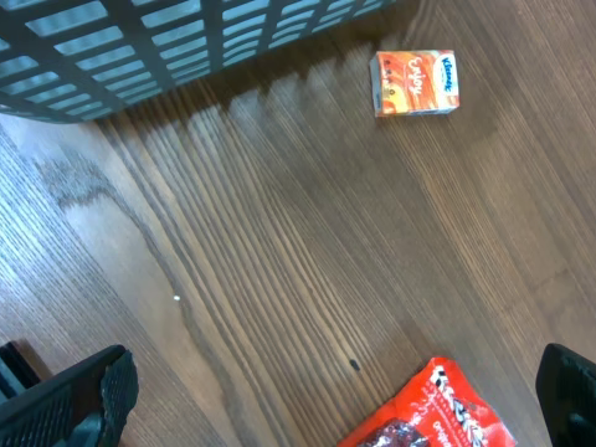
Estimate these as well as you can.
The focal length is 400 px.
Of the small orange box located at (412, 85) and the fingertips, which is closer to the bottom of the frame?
the fingertips
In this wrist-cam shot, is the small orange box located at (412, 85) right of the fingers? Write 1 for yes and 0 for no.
1
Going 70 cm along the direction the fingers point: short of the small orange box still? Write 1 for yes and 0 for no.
0
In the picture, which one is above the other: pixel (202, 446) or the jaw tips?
the jaw tips
